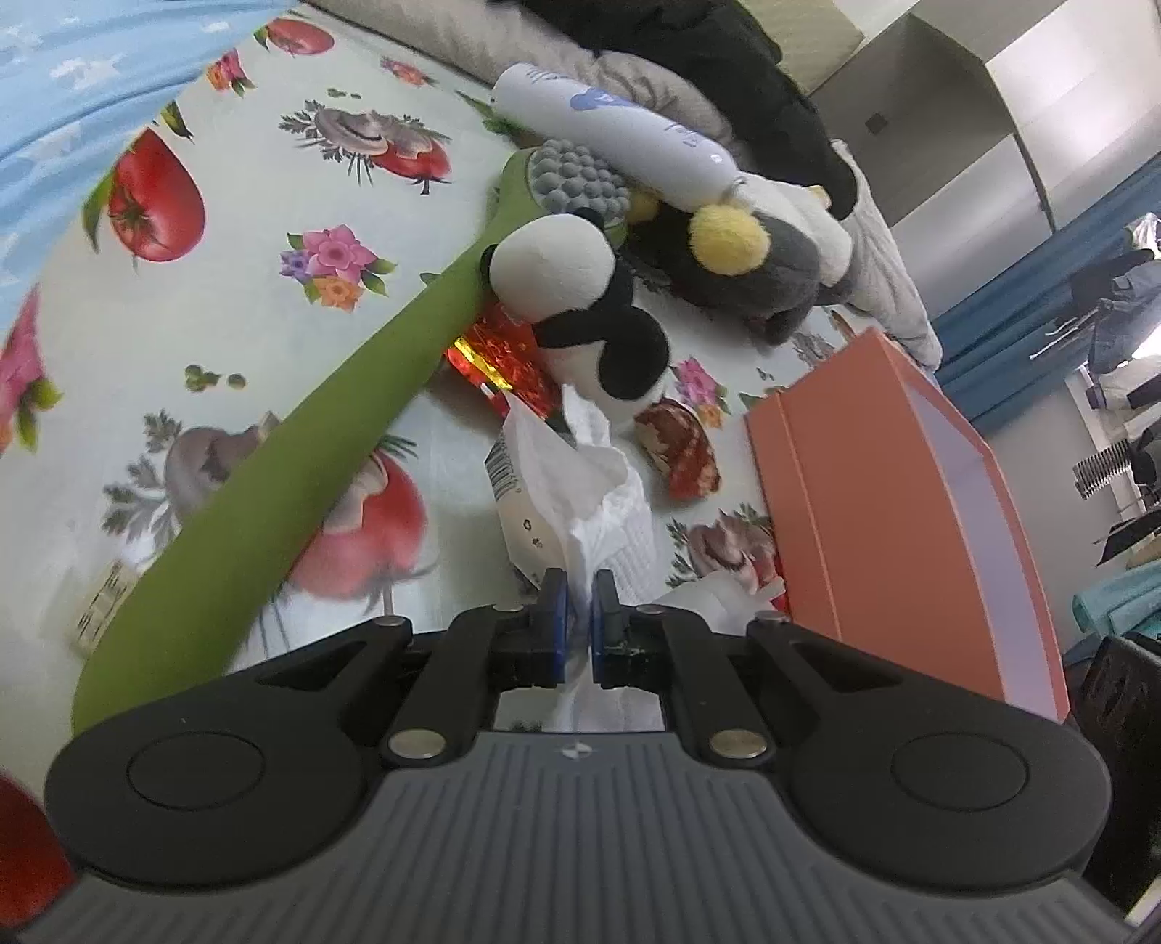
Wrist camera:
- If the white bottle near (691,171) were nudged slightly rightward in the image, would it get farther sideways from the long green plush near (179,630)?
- Yes.
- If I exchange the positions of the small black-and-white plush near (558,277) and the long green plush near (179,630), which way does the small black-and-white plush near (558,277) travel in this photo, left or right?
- Left.
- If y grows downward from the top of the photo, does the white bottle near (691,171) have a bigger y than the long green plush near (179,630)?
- No.
